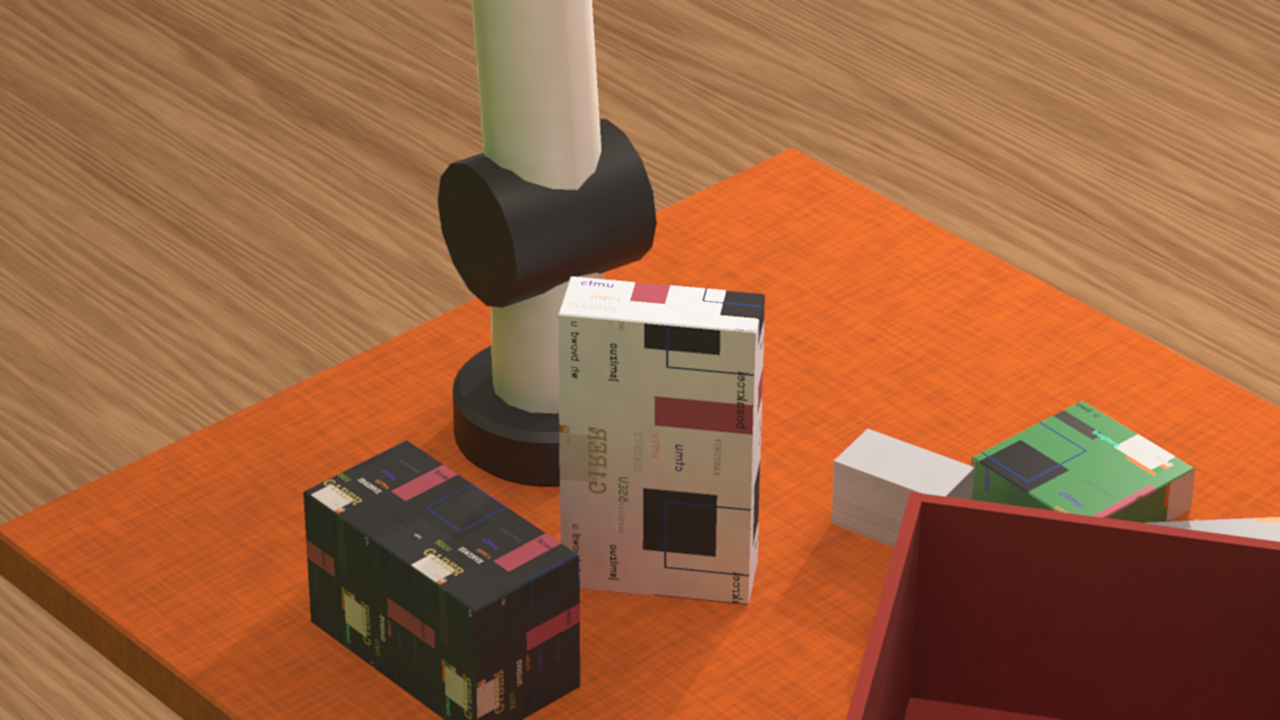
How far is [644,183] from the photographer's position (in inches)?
71.75

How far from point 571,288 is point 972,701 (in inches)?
10.93

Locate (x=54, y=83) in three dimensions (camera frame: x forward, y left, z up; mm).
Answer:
(4028, 659, 311)

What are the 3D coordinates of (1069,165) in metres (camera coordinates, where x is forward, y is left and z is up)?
(3.887, -0.467, 0.211)

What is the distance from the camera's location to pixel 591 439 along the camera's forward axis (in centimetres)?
175.2

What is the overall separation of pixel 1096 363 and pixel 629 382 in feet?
1.171

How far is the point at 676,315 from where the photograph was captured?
171.3cm

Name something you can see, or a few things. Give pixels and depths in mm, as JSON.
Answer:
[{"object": "block", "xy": [888, 482], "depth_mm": 1816}]

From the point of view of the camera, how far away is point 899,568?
5.318ft

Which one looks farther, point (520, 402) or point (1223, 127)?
point (1223, 127)

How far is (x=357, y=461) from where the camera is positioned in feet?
6.220

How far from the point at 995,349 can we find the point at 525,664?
0.411 m

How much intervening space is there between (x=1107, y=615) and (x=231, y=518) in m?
0.467

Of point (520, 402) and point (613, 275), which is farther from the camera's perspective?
point (613, 275)

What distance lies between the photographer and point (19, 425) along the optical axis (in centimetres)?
346.7

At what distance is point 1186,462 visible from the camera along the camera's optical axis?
6.228 ft

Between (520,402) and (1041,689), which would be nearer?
(1041,689)

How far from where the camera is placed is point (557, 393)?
73.45 inches
